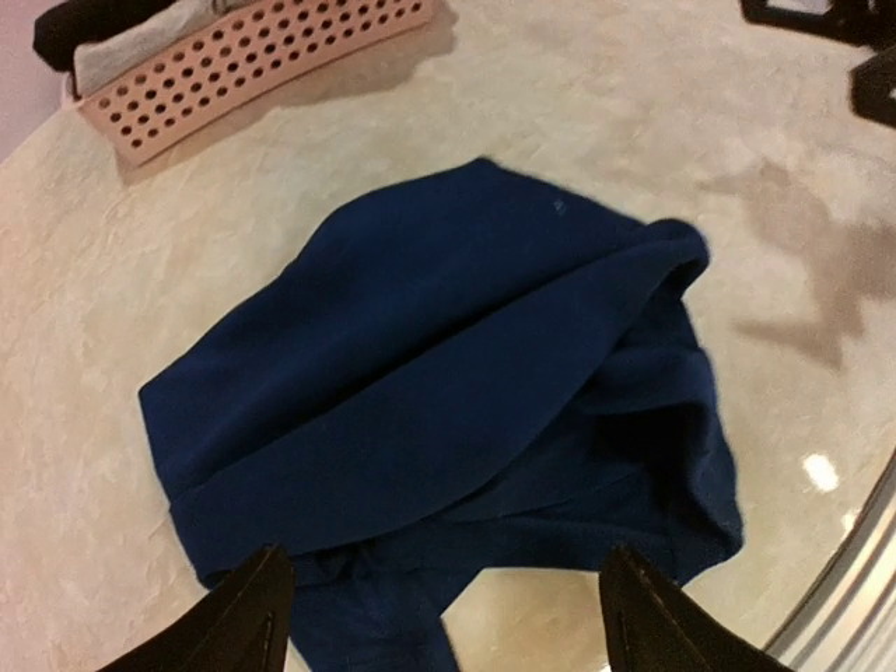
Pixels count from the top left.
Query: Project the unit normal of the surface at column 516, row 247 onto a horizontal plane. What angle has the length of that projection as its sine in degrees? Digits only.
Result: 3
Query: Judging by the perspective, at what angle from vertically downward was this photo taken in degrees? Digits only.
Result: 19
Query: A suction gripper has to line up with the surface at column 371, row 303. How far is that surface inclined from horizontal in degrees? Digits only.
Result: 31
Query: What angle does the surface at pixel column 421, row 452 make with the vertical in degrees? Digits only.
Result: 68
